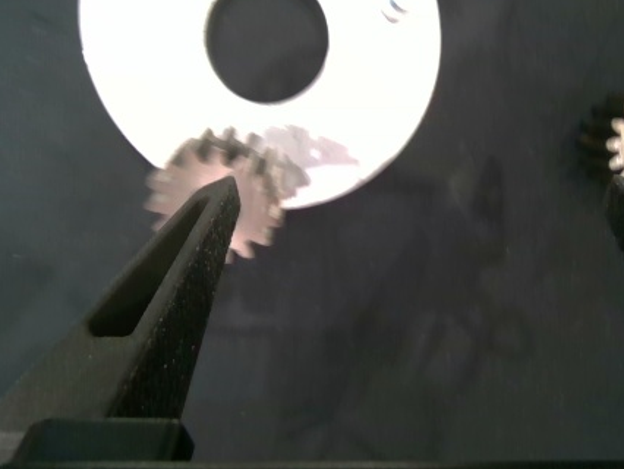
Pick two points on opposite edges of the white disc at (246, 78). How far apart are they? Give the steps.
True size ≈ 13.6 cm
Edge pixels: (93, 78), (435, 78)
Apparent size = 435 - 93 = 342 px
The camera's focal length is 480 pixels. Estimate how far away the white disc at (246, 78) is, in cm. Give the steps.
Distance from the camera = focal length * true size / apparent size = 480 * 13.6 / 342 = 19.1 cm
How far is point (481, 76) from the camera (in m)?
0.20
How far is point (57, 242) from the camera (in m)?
0.21
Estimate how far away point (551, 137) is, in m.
0.21
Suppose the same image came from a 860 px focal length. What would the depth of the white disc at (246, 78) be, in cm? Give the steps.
Distance from the camera = focal length * true size / apparent size = 860 * 13.6 / 342 = 34.2 cm
